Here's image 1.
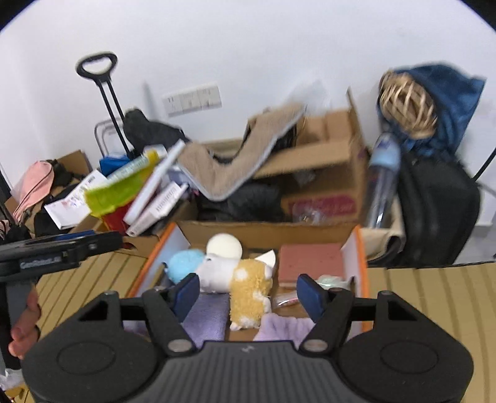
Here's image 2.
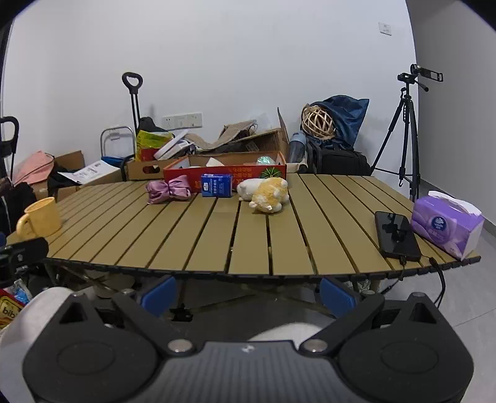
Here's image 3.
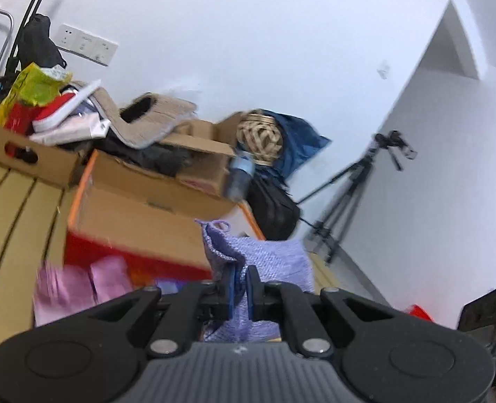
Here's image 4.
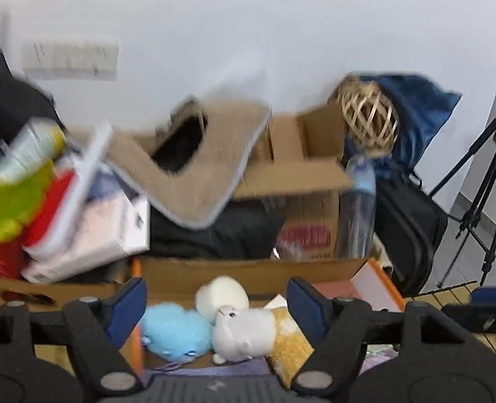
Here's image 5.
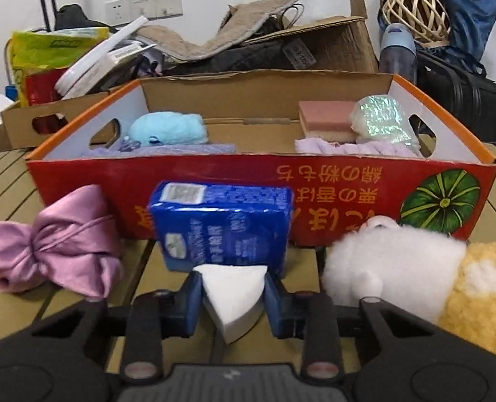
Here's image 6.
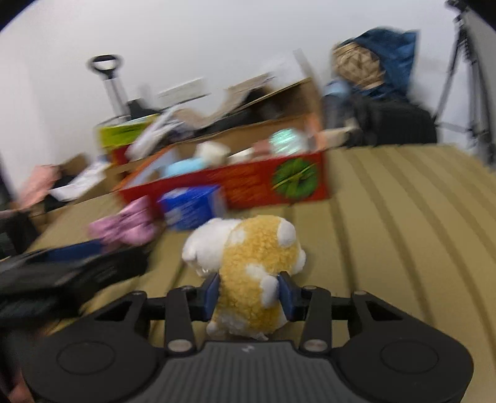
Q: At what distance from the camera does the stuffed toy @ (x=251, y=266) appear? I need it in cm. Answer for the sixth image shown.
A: Approximately 13.6 centimeters.
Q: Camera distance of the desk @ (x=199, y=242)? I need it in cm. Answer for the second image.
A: Approximately 37.3 centimeters.
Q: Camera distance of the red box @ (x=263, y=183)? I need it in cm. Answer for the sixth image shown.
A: Approximately 28.6 centimeters.
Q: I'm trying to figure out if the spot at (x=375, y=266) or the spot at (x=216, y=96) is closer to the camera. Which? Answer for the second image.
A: The spot at (x=375, y=266).
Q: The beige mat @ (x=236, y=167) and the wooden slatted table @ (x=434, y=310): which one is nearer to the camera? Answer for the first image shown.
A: The wooden slatted table.
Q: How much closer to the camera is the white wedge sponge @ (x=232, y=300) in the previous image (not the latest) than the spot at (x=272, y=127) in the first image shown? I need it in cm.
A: 36.8 centimeters.
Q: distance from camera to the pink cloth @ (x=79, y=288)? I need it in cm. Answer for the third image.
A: Approximately 20.5 centimeters.
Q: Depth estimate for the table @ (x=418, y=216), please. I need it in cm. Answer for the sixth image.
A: Approximately 21.5 centimeters.
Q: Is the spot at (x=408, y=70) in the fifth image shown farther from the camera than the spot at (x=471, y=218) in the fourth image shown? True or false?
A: False.
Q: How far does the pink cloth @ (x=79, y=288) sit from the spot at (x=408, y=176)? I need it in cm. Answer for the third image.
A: Approximately 253.5 centimeters.
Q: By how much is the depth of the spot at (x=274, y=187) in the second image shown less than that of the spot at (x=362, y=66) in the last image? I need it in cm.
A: 13.2 centimeters.
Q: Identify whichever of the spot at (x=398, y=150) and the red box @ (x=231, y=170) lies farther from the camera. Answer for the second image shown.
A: The spot at (x=398, y=150).
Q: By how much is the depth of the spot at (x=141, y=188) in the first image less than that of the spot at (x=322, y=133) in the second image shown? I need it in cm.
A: 57.5 centimeters.
